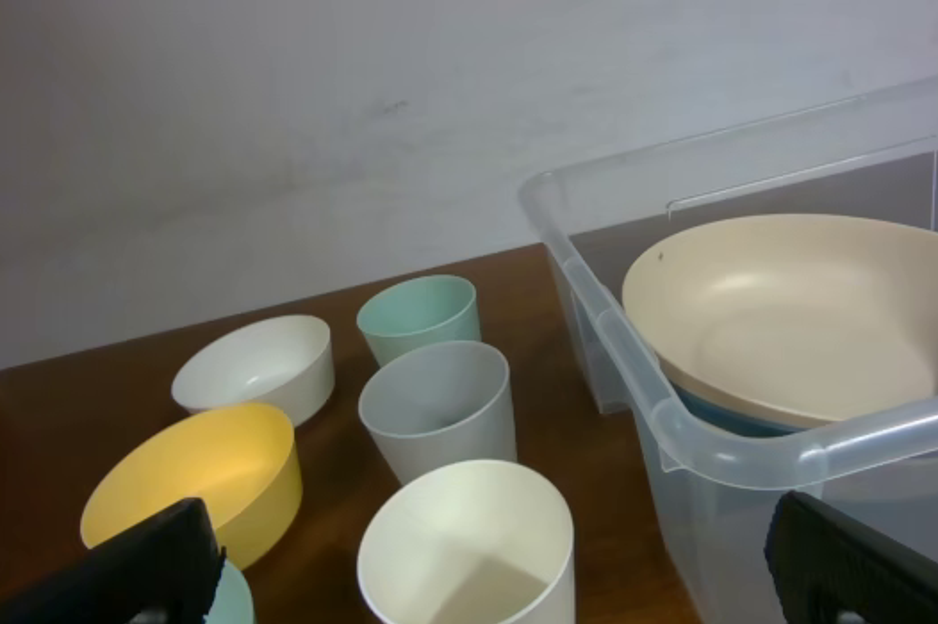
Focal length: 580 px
<question>If we want the gripper farther from the container at (935, 154), do we nudge it right or left?</question>
<answer>left</answer>
<question>So in this shot, is the container at (935, 154) right or left of the teal cup at (419, 312)?</question>
<answer>right</answer>
<question>Looking at this image, if the gripper moves 40 cm forward, will the fingertips stop short of the teal cup at (419, 312)? Answer yes or no.</question>
<answer>No</answer>
